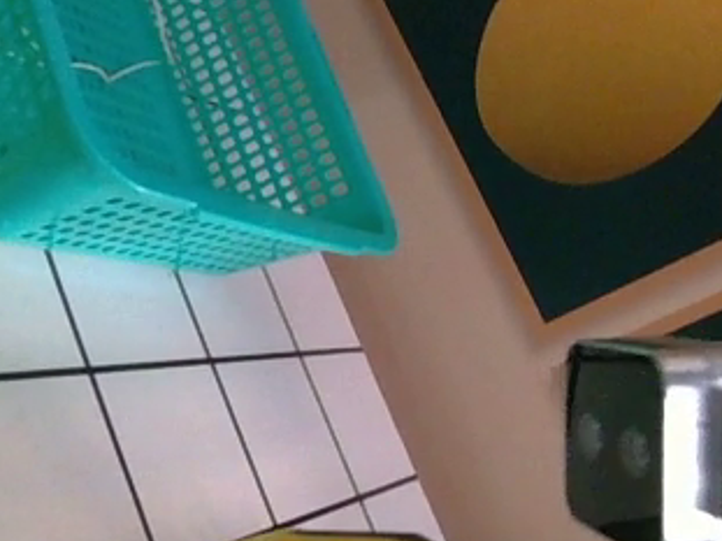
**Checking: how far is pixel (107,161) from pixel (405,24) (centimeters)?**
approximately 48.1 cm

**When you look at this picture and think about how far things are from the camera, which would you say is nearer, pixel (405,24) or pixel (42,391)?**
pixel (42,391)

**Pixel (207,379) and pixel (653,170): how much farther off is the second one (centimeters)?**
approximately 17.8 cm

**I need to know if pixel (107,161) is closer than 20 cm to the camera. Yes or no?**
no

